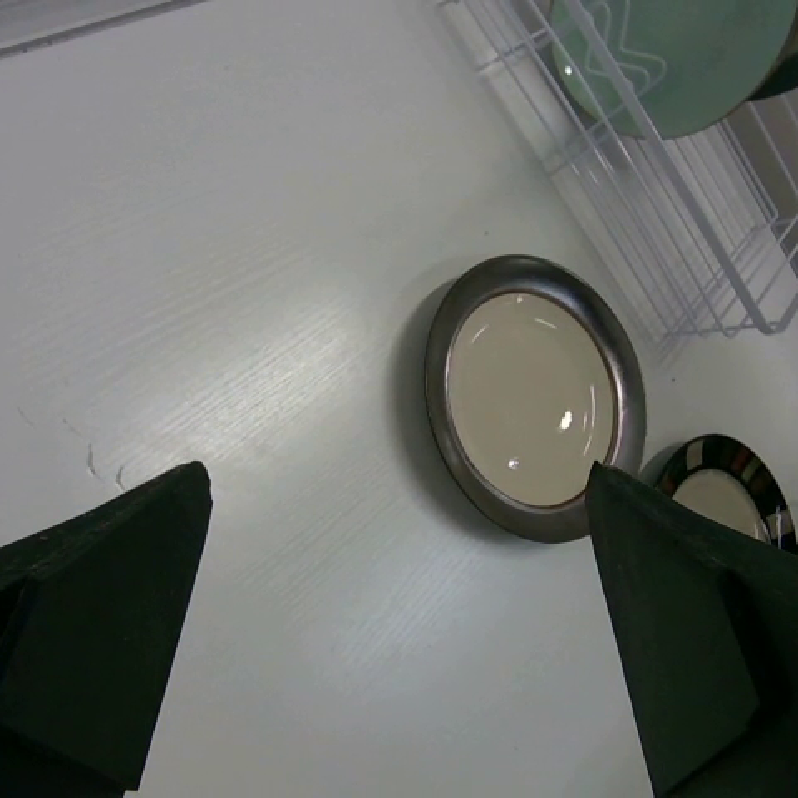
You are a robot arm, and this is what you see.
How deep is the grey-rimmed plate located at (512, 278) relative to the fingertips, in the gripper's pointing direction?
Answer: 12.4 in
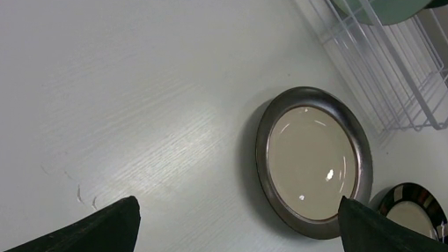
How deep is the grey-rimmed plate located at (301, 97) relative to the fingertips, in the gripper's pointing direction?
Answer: 12.4 in
